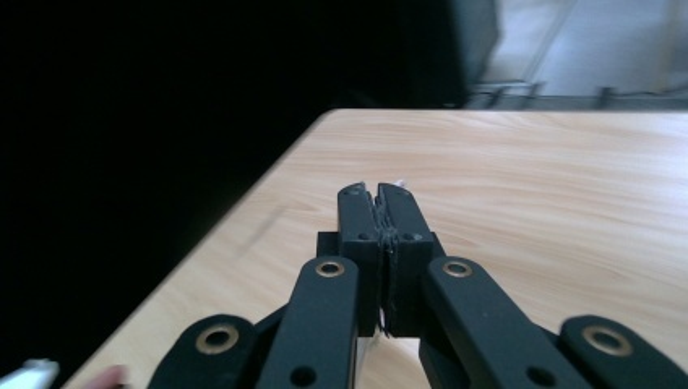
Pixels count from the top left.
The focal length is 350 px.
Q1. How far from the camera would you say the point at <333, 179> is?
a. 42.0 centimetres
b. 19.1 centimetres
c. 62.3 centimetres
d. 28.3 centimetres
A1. a

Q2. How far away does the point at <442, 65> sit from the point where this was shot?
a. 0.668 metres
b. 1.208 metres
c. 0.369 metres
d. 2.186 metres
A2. b

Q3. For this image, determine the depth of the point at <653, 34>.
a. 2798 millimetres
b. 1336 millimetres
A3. b

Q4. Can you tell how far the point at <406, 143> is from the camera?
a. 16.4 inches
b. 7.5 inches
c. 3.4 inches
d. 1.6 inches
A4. a

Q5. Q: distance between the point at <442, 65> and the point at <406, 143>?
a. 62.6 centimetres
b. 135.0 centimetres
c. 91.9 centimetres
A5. c

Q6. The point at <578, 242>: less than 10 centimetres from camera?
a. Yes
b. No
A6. b

